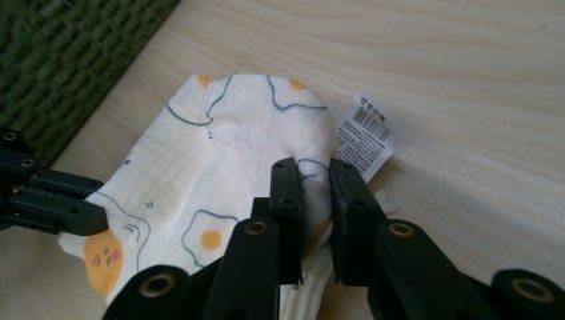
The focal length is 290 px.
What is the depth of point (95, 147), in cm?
26.7
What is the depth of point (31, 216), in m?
0.153
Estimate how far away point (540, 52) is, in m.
0.132
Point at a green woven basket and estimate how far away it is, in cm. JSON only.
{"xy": [73, 42], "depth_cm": 25.0}
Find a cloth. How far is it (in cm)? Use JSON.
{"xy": [241, 122], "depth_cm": 15.3}
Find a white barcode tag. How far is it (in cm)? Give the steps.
Position in the image: (369, 135)
Opposite edges: (342, 117), (389, 155)
Span in pixels = √((389 - 342)² + (155 - 117)²) = 60 px
Actual span ≈ 3.3 cm
Distance from the camera = focal length × actual span / span in pixels = 290 × 3.3 / 60 = 15.9 cm
